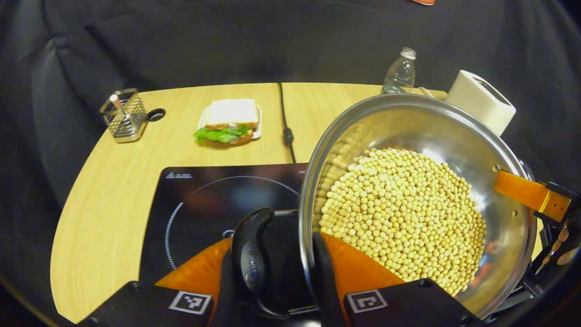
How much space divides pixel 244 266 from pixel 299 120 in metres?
0.437

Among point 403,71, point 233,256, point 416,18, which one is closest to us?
point 233,256

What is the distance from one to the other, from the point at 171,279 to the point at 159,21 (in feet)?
2.362

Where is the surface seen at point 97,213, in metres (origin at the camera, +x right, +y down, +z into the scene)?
(-0.338, 0.114, 0.273)

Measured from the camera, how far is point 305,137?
0.464 metres

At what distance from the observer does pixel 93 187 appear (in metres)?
0.306

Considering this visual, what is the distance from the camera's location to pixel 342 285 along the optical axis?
0.081m

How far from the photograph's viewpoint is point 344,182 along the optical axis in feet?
0.670

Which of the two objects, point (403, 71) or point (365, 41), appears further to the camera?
point (365, 41)

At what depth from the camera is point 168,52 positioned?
1.745ft

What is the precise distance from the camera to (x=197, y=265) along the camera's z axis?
98 mm

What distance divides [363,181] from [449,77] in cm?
95.6

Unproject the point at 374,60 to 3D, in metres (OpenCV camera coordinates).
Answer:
(0.301, -0.399, 0.657)

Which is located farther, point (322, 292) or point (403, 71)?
point (403, 71)

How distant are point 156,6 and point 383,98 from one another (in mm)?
673

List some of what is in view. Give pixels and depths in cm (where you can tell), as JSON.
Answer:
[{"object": "wire holder", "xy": [125, 115]}, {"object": "black induction cooktop", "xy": [201, 202], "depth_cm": 27.7}, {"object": "steel pot", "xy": [387, 129], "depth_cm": 22.4}, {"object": "plate", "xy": [257, 135], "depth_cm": 44.0}]

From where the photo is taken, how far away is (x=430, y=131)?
0.739 ft

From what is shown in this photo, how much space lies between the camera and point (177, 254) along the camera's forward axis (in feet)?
0.726
